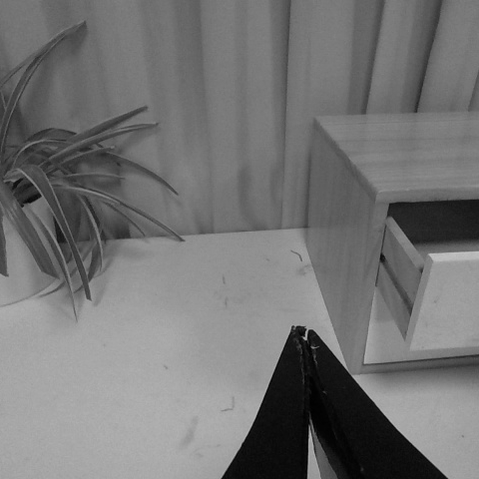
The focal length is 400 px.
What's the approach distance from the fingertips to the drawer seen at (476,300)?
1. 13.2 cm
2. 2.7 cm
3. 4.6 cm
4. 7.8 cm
1.
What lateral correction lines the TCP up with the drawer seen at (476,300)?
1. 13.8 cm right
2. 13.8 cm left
1.
